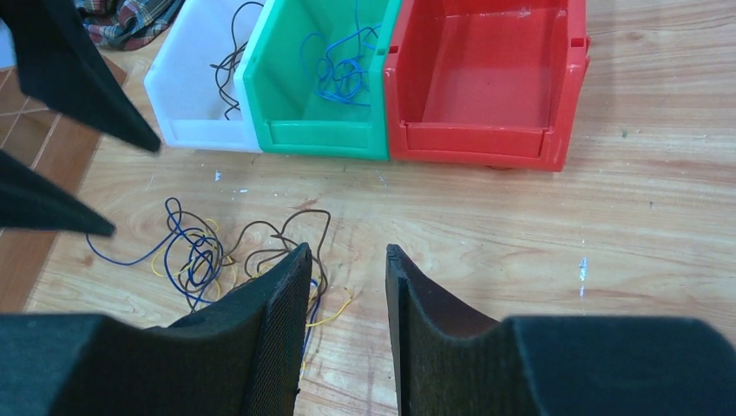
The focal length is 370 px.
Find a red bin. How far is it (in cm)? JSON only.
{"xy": [486, 65], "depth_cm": 31.9}
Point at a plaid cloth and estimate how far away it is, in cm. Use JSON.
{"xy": [123, 22], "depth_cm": 52.7}
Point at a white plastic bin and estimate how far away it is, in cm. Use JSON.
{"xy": [187, 104], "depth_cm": 38.4}
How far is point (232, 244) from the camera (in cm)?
34.1
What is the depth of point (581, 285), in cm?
23.5
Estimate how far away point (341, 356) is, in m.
0.269
